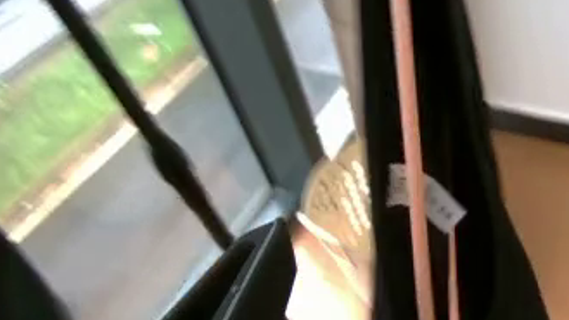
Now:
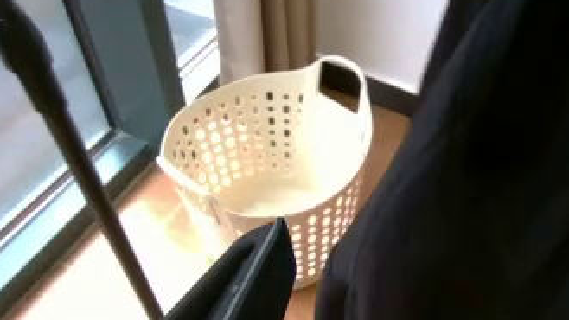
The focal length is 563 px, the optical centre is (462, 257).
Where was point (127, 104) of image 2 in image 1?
[281, 162]
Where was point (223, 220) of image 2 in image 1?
[358, 263]
